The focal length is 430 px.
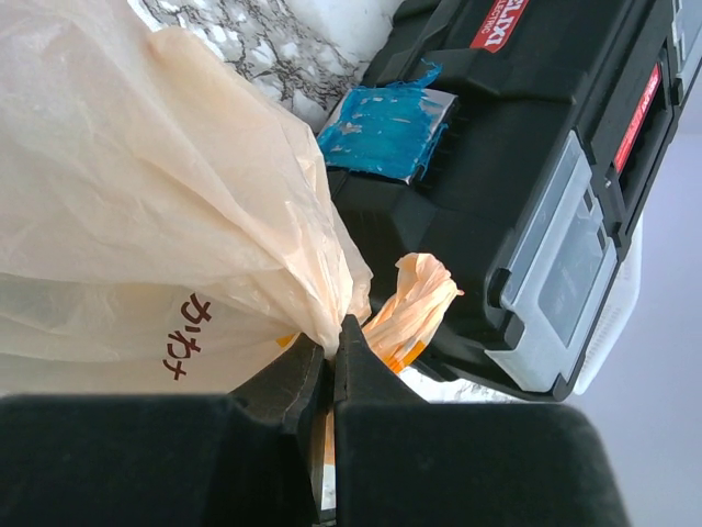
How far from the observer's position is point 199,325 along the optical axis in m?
0.148

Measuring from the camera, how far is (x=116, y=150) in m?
0.124

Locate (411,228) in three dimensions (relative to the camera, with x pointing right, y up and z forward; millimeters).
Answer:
(30, 20, 221)

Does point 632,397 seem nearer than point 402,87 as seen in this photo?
No

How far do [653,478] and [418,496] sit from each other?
93.1 cm

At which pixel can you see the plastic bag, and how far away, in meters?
(133, 220), 0.124 meters

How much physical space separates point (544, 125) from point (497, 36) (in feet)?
0.272

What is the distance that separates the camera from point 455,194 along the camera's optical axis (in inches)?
9.03

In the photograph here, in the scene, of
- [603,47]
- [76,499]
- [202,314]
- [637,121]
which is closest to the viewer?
[76,499]

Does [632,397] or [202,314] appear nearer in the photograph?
[202,314]

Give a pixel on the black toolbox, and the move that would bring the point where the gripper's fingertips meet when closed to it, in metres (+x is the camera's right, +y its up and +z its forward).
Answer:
(516,144), offset (0.093, 0.085, 0.080)

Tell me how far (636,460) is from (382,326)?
2.751 ft

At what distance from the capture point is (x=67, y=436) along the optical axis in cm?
3.1

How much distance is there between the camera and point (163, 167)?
124 millimetres

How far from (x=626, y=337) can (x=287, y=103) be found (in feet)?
2.553

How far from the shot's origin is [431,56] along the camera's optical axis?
26.9 centimetres

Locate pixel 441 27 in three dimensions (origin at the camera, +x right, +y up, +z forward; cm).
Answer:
(5.9, 16.1, 28.6)

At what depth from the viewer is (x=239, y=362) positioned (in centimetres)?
15.0

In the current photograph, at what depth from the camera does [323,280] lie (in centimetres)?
12.4
